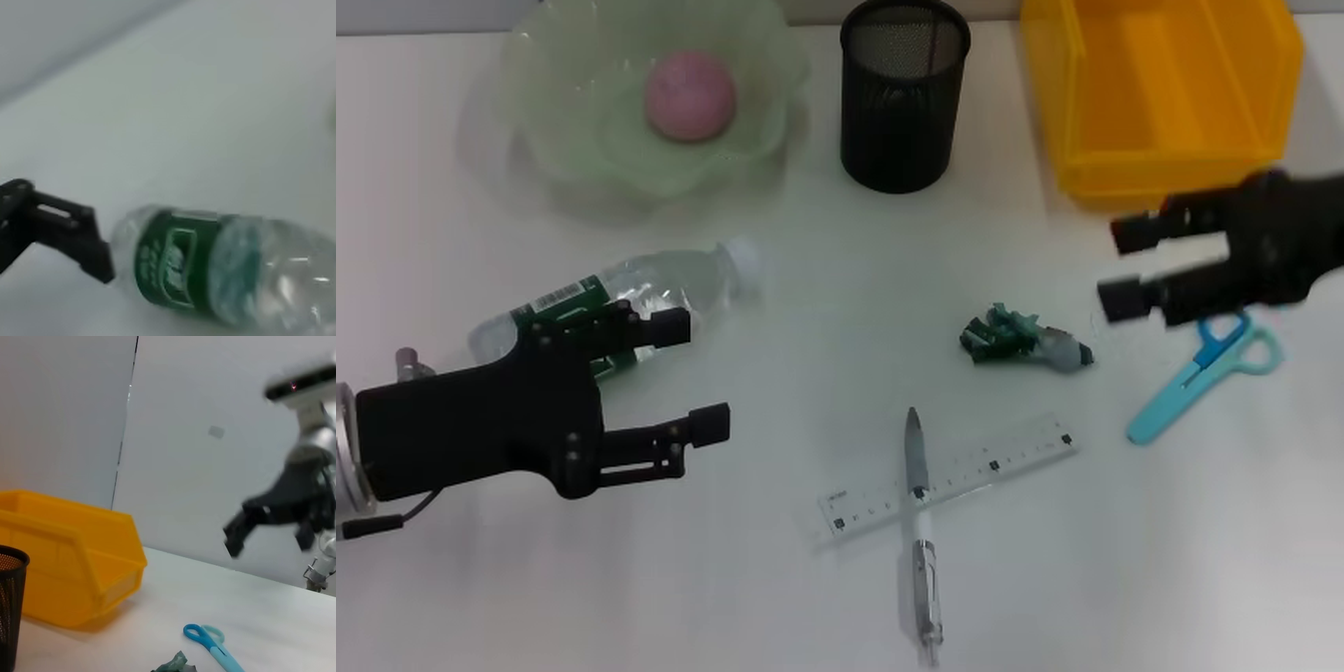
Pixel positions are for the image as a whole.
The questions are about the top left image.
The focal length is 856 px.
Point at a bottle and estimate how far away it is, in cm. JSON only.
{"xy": [252, 271], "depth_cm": 44.3}
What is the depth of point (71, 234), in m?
0.42
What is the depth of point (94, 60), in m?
0.91
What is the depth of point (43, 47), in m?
0.91
